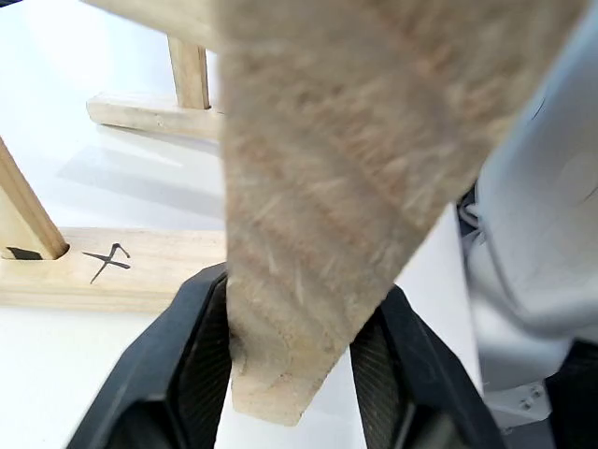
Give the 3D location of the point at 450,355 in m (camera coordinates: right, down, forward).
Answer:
(0.032, 0.024, 0.061)

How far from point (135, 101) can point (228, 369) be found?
27.4cm

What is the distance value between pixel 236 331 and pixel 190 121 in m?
0.248

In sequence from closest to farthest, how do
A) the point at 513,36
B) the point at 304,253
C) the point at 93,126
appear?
the point at 513,36, the point at 304,253, the point at 93,126

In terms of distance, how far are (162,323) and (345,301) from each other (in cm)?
4.0

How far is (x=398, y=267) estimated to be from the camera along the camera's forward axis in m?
0.055

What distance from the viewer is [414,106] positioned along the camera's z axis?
4.0 cm

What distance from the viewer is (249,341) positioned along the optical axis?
0.072m

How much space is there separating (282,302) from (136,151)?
244 millimetres

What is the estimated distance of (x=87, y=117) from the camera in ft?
0.850

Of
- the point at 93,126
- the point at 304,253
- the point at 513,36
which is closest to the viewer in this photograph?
the point at 513,36

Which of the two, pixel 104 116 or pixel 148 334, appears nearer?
pixel 148 334

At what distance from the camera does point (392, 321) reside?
2.46 inches

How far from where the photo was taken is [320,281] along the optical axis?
5.7 centimetres

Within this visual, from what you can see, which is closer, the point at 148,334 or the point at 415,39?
the point at 415,39

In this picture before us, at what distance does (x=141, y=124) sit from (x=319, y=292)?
10.88 inches

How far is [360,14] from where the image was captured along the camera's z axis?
0.112ft

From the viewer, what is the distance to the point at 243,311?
6.4 cm

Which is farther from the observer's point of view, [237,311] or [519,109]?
[237,311]

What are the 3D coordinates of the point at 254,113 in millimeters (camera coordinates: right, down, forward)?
(-7, -20, 43)

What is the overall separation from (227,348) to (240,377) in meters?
0.022

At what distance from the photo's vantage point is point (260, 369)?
0.267ft

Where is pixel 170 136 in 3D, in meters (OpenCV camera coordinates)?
(-0.118, -0.100, 0.262)
